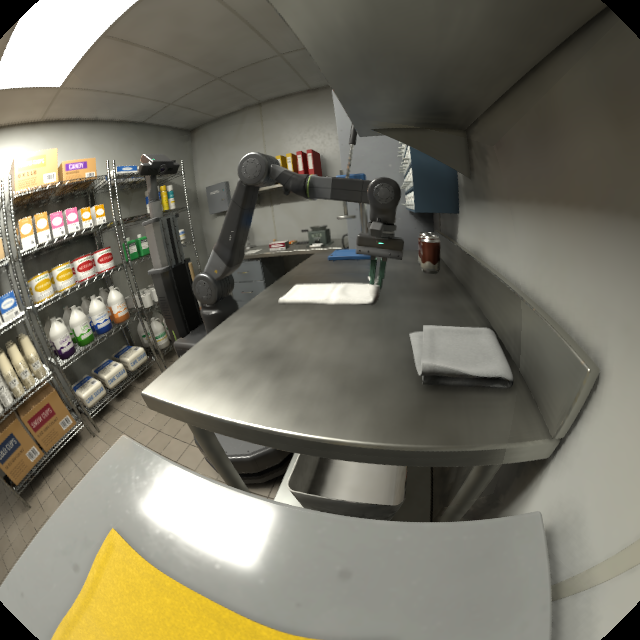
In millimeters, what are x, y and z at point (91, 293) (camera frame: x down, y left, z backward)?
(-230, 1980, -1595)

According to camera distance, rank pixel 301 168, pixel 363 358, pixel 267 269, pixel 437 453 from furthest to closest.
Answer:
pixel 267 269 → pixel 301 168 → pixel 363 358 → pixel 437 453

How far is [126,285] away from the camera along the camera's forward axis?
1.972 m

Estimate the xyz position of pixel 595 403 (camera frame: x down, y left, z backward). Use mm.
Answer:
(83, -273, -138)

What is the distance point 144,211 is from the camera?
206.5cm

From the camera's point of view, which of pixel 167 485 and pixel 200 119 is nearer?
pixel 167 485

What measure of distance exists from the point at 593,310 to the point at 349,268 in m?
0.800

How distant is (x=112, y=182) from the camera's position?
4.780ft

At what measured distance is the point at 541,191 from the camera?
228 mm

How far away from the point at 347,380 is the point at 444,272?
0.619 m

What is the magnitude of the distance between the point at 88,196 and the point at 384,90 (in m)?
2.447

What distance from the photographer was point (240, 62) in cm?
122.8

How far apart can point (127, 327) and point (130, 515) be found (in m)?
2.415

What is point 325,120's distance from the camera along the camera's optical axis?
208.3cm

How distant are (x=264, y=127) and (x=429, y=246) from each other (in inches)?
103.01

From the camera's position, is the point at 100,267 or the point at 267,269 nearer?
the point at 100,267

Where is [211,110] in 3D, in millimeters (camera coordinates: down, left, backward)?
(-2343, 1214, -2013)

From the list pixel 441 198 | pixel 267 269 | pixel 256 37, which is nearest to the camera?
pixel 441 198

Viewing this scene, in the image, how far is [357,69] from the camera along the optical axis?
23.5 cm

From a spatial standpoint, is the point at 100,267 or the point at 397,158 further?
the point at 100,267

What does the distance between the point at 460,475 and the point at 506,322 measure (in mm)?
464

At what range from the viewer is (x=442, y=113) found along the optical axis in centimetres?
38.1

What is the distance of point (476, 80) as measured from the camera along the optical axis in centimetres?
21.2
